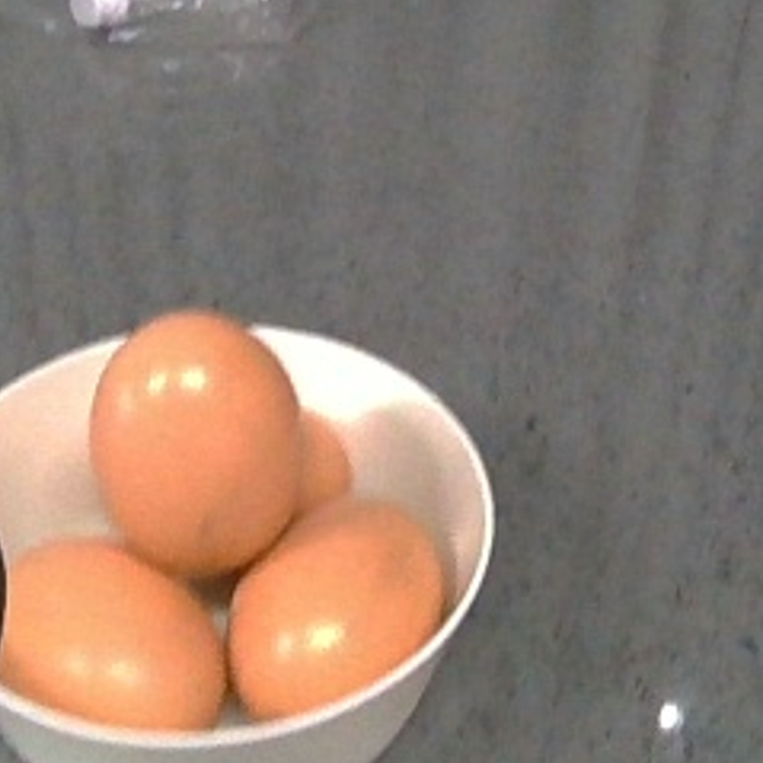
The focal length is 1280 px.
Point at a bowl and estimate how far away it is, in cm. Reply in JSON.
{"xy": [14, 474], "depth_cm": 28.4}
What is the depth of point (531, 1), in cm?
63.9
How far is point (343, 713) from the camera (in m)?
0.225
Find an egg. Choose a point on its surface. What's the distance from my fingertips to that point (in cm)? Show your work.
Where the fingertips would meet: at (495, 570), depth ≈ 10.0 cm
Egg: at (196, 410), depth ≈ 24.0 cm
Ahead = object depth - fingertip depth = 24.0 - 10.0 = 14.0 cm
Right of the fingertips ≈ -4.5 cm
Down from the fingertips ≈ 0.1 cm
Straight-line distance = √(ahead² + right² + down²) = √(14.0² + (-4.5)² + 0.1²) = 14.7 cm
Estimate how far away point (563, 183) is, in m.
0.486
